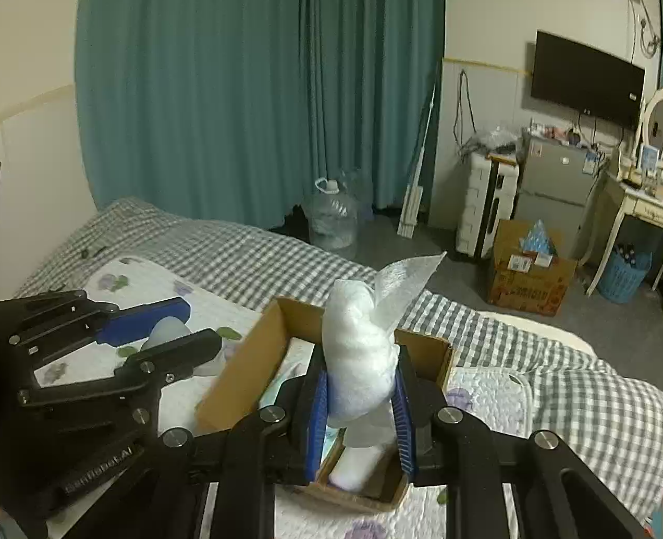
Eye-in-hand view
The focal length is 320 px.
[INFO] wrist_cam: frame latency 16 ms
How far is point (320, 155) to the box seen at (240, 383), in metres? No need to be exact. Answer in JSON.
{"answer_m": 2.1}

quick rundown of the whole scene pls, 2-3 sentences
It's a bedroom with a checked bedspread and a floral-patterned pad on the bed, where an open cardboard box sits. Behind it are teal curtains, a large clear water bottle, a white suitcase, a small fridge and another cardboard box on the floor. A dark TV is mounted on the wall at the upper right.

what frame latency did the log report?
The log reported a frame latency of 16 ms.

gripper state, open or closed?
The gripper is partly closed.

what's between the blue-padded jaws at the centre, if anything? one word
Bundle

